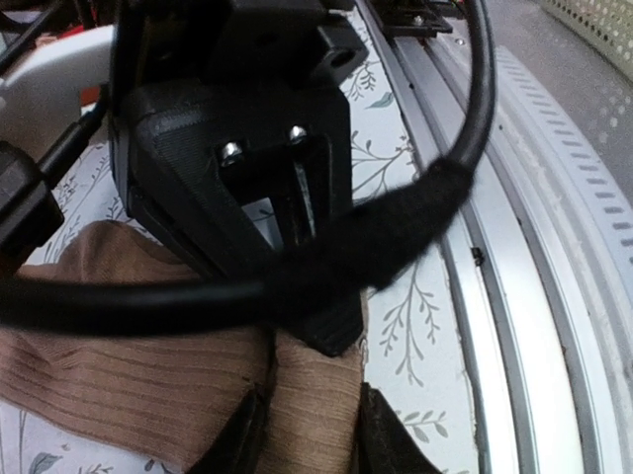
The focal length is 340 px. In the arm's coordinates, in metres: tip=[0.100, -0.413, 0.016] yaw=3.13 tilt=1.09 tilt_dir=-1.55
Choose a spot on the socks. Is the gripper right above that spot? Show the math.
Socks: at (149, 366)
Where the gripper would land: (314, 402)
Error right in the image ~ -0.060 m
Error up in the image ~ 0.009 m
Image right, in the arm's axes = (cos(yaw), sin(yaw)) = (cos(3.13), sin(3.13)) = (-1.000, 0.012)
Image up, in the arm's axes = (-sin(yaw), cos(yaw)) = (-0.012, -1.000)
Move = error right * image right + error up * image up = -0.060 * (-1.000, 0.012) + 0.009 * (-0.012, -1.000) = (0.060, -0.010) m
Goal = tip + move = (0.100, -0.413) + (0.060, -0.010) = (0.160, -0.423) m
Distance to move = sqrt(0.060**2 + (-0.010)**2) = 0.061 m
Lined up (within 0.02 m)? 0.061 >= 0.02, so no
